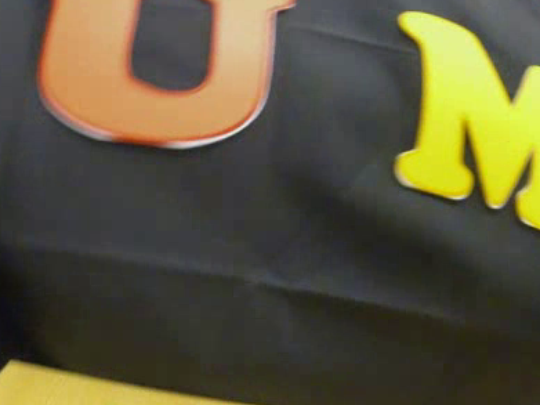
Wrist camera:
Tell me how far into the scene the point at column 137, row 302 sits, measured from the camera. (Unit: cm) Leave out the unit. 44.7
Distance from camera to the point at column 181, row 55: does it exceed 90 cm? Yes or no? No
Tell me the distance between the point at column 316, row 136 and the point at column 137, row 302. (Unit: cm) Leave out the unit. 29.1
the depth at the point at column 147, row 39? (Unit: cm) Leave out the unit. 45.7
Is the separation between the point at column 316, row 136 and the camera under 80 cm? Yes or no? Yes
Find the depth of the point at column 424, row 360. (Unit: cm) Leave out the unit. 52.3
